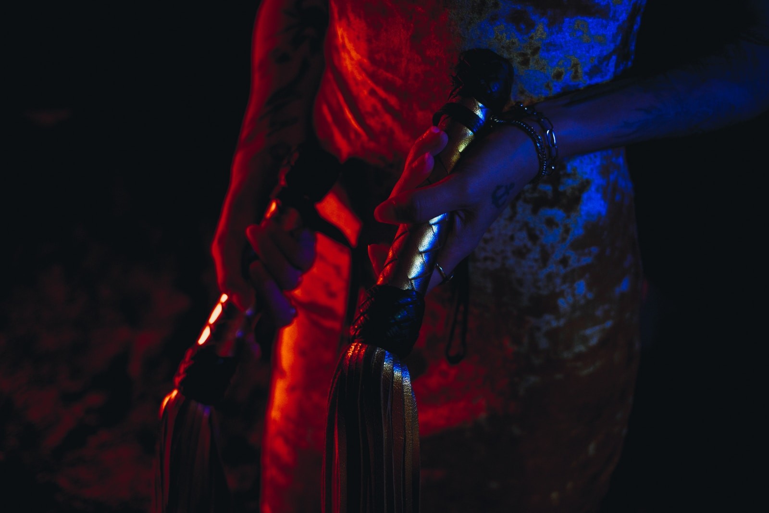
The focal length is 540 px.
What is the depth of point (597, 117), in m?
0.432
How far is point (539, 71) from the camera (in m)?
0.454
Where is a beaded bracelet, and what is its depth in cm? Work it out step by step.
Location: (535, 137)
Endpoints: (517, 102), (553, 170)
Apparent span = √((553 - 517)² + (170 - 102)²) = 77 px
Actual span ≈ 5.8 cm
Distance = focal length × actual span / apparent span = 540 × 5.8 / 77 = 40.7 cm
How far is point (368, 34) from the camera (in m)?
0.495
